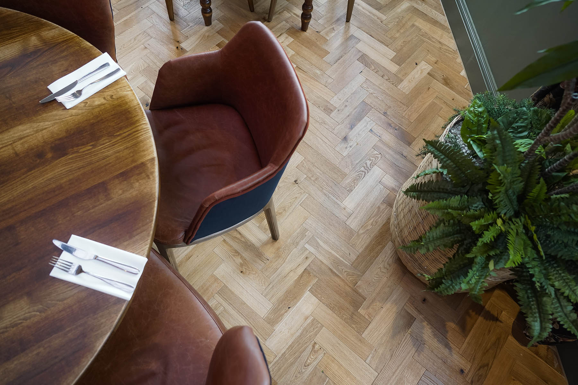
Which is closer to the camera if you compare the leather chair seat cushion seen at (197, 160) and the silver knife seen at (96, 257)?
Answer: silver knife
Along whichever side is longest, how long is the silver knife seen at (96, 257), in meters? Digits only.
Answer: 0.200
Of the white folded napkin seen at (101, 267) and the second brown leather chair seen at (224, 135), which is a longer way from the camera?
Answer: second brown leather chair
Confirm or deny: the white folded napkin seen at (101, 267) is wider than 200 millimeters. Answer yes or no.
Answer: no
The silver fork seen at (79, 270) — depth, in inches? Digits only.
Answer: 40.2
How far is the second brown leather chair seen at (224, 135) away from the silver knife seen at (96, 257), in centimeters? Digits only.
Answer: 58.4
